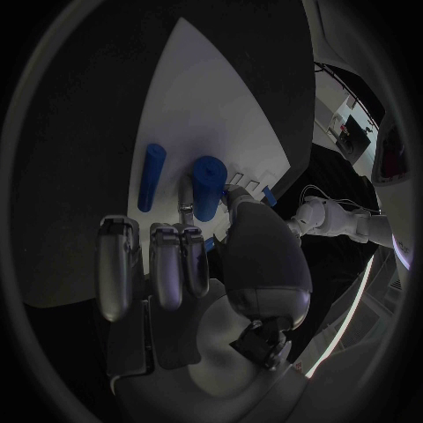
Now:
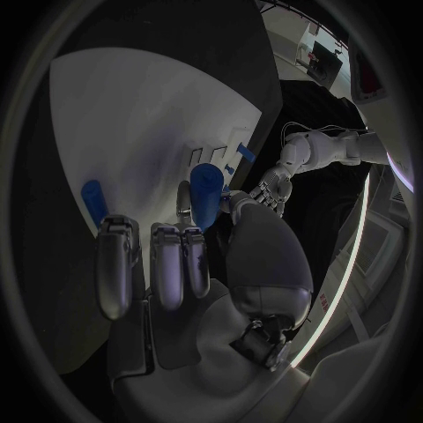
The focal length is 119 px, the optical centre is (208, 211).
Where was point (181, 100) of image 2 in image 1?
[245, 128]
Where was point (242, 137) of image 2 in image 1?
[270, 181]
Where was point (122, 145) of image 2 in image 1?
[196, 135]
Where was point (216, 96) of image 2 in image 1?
[265, 138]
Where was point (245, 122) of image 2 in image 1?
[276, 169]
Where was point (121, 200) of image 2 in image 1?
[171, 178]
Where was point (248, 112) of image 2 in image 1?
[280, 162]
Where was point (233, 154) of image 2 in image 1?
[259, 192]
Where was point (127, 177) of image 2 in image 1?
[186, 162]
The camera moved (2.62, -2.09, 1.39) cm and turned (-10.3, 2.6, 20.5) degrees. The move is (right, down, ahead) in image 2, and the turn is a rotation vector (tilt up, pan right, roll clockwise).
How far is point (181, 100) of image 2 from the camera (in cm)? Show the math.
Match in image 1: (245, 128)
Lens distortion: too large to triangulate
Depth by eye ≈ 8.2 cm
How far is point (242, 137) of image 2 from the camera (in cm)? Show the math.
Match in image 1: (270, 181)
Lens distortion: too large to triangulate
Depth by eye ≈ 25.2 cm
